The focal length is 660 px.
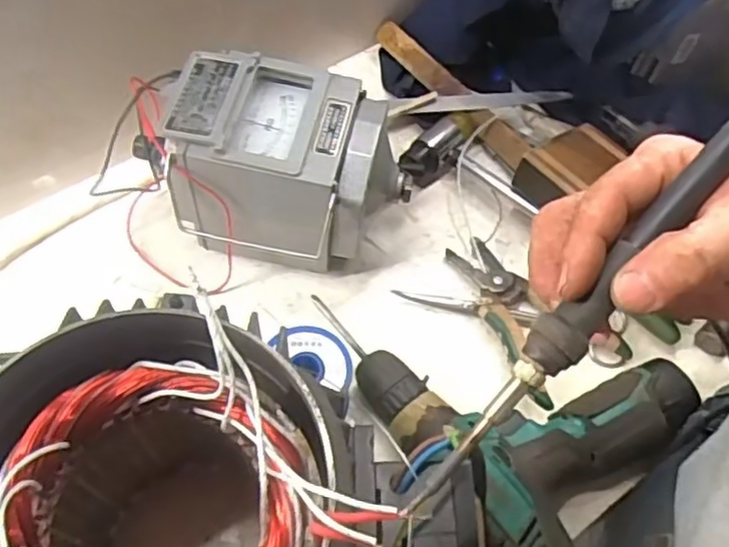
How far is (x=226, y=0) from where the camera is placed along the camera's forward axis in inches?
24.20

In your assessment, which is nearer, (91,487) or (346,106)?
(91,487)

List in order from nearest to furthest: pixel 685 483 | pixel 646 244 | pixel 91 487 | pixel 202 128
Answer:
pixel 646 244, pixel 91 487, pixel 685 483, pixel 202 128

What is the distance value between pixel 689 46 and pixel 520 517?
1.468 feet

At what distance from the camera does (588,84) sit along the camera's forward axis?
25.40 inches

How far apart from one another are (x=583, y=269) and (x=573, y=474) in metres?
0.255

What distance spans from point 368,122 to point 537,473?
0.270 meters

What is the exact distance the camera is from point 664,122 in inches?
24.41

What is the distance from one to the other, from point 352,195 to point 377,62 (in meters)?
0.272

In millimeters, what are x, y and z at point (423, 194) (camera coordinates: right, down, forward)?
(53, -72, 604)

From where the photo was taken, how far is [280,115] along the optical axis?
0.483 meters

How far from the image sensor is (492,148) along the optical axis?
2.060 ft

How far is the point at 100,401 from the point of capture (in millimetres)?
314

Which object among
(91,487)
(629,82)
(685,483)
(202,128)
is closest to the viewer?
(91,487)

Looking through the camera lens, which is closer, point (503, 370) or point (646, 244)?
point (646, 244)

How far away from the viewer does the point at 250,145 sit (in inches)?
18.24

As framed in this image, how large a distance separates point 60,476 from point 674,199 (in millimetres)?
301

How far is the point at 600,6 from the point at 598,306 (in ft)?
1.230

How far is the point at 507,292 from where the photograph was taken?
1.790 ft

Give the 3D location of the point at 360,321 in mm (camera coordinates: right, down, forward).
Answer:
(-3, 39, 544)

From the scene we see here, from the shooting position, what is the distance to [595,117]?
2.122ft

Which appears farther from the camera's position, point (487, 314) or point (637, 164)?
point (487, 314)

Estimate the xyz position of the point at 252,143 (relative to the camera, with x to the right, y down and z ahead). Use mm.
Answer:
(-79, -91, 466)
